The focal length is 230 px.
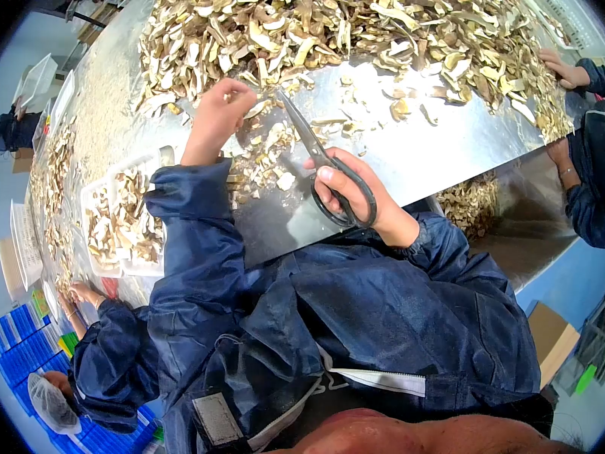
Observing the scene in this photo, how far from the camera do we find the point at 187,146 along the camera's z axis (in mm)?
258

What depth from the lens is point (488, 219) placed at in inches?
29.93

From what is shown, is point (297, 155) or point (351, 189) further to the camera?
point (297, 155)

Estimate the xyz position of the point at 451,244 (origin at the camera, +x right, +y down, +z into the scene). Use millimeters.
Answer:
(232, 27, 308)

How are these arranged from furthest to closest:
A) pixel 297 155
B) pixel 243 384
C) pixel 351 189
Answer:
pixel 297 155
pixel 351 189
pixel 243 384

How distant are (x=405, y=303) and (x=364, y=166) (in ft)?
0.572

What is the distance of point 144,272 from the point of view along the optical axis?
454 mm

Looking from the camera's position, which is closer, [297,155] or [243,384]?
[243,384]

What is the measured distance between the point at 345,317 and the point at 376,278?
5.4cm

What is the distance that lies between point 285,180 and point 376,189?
0.146m

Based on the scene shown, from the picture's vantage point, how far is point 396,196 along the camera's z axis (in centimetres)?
34.0

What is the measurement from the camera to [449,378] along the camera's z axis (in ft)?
0.361

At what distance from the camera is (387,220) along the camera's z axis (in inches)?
11.49

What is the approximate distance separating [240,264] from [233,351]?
14.1 centimetres

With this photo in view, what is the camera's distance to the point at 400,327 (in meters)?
0.172

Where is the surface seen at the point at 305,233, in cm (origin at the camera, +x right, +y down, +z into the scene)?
(0.4, 1.1, 37.6)

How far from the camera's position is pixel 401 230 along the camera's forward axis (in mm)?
299

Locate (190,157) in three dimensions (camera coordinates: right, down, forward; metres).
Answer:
(-0.139, -0.086, 0.255)

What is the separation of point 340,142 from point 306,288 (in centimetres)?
23.0

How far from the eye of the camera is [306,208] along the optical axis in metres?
0.367

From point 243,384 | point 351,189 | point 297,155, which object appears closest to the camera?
point 243,384

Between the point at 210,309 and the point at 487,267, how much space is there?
0.412 meters
